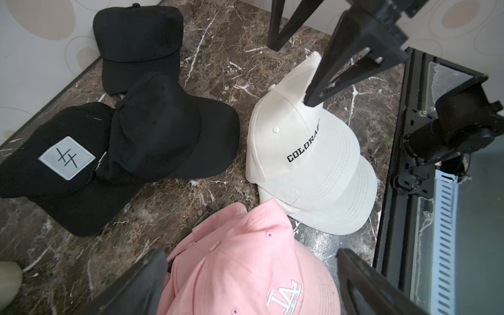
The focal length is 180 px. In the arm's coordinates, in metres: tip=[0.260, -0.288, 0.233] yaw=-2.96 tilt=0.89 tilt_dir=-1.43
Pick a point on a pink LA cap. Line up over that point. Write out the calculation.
Pink LA cap: at (244, 269)
Where the gripper would land: (246, 248)
Gap right in the image ≈ -0.002 m
Gap up in the image ≈ -0.018 m
Image right, in the arm's axes = (cos(yaw), sin(yaw)) = (cos(-2.96), sin(-2.96)) = (-0.984, -0.181)
Image up, in the arm's axes = (-sin(yaw), cos(yaw)) = (0.181, -0.984)
Move = gap right × image right + gap up × image up = -0.002 × (-0.984, -0.181) + (-0.018) × (0.181, -0.984) = (-0.001, 0.018) m
Target = tip + move = (0.260, -0.288) + (-0.001, 0.018) = (0.259, -0.270) m
Distance to move = √((-0.001)² + 0.018²) = 0.018 m
Lined up before the move (within 0.02 m)? 0.018 < 0.02, so yes
